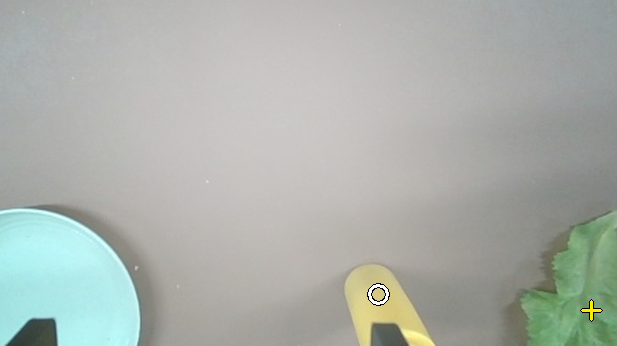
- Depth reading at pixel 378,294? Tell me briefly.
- It's roughly 41.4 cm from the lens.
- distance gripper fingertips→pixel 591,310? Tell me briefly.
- Pixel 591,310 is 43.8 cm away.
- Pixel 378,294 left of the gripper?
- No.
